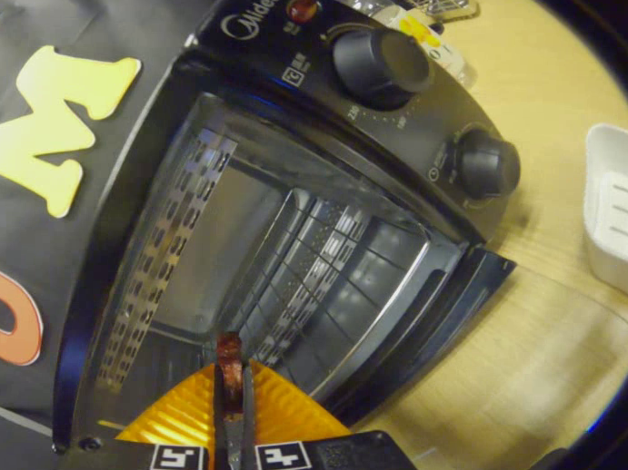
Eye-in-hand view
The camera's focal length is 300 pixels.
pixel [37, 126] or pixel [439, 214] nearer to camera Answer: Pixel [439, 214]
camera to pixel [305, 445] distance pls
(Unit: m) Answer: 0.062 metres
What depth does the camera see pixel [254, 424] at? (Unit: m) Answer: 0.077 metres
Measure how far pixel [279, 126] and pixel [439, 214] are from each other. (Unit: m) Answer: 0.091 metres
